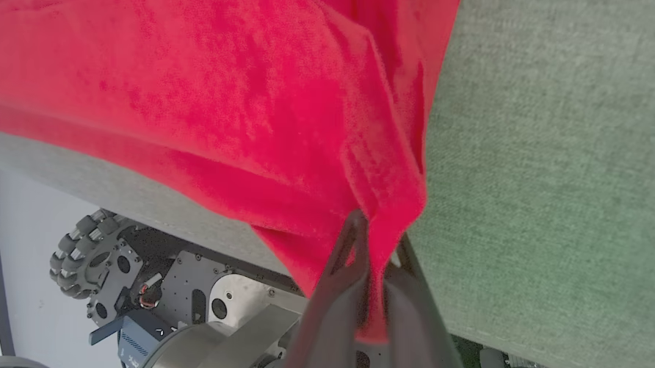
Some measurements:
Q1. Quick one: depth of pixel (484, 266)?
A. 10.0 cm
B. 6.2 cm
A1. A. 10.0 cm

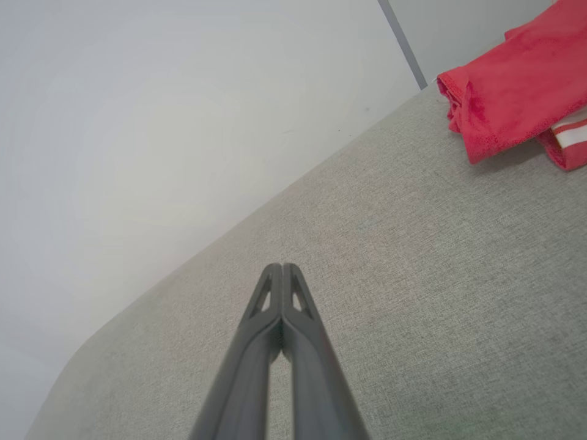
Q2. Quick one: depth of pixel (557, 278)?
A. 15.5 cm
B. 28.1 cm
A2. A. 15.5 cm

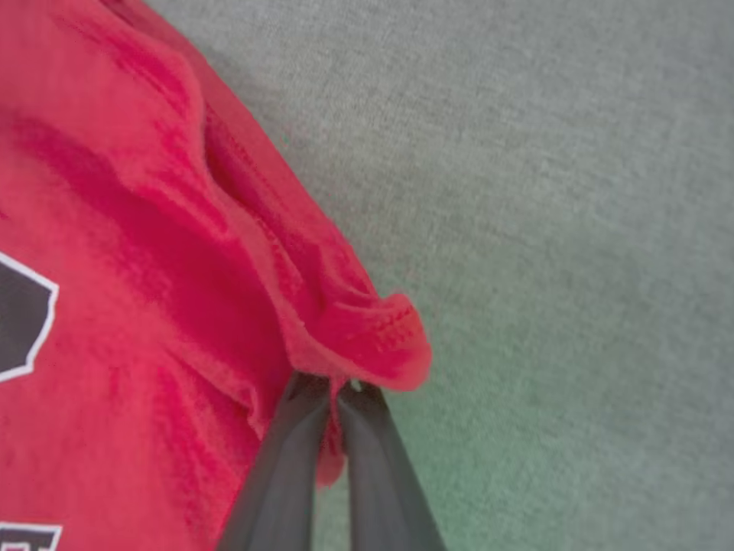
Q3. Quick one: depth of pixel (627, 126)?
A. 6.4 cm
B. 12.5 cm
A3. B. 12.5 cm

